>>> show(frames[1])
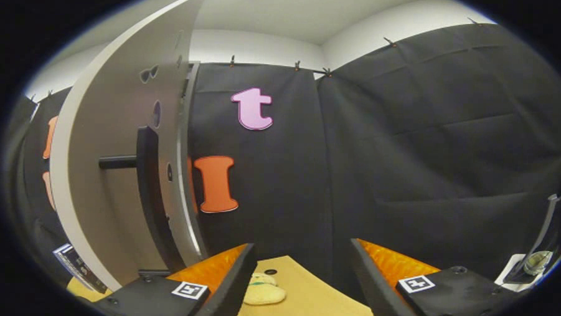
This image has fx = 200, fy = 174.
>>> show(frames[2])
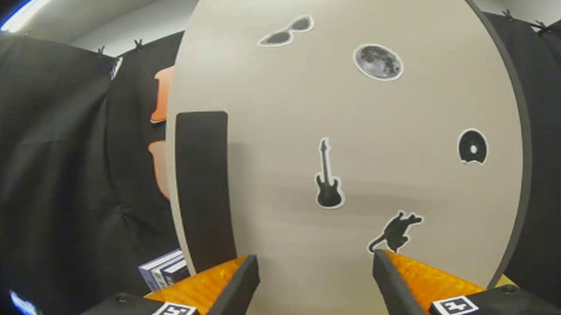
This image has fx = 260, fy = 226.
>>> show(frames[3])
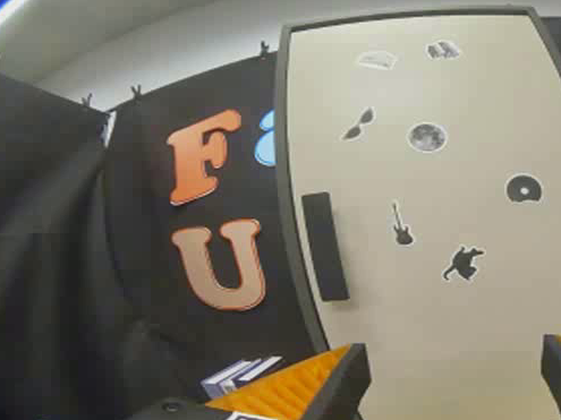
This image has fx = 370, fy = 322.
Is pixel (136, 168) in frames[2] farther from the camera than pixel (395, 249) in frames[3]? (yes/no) Yes.
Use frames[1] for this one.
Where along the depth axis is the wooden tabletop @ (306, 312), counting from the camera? Approximately 17.5 inches.
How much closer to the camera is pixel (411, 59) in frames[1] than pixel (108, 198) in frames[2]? 7.3 inches.
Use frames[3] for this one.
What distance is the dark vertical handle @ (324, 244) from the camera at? Approximately 17.2 inches.
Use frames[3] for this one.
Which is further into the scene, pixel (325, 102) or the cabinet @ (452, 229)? Pixel (325, 102).
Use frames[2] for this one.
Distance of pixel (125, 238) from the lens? Approximately 30.7 inches.
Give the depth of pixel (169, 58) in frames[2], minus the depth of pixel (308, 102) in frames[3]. 18.7 inches.
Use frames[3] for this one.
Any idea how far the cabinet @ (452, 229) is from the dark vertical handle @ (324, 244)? Approximately 6.1 inches.
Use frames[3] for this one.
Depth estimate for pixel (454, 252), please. Approximately 15.6 inches.
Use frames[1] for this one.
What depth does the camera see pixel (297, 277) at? Approximately 25.7 inches.
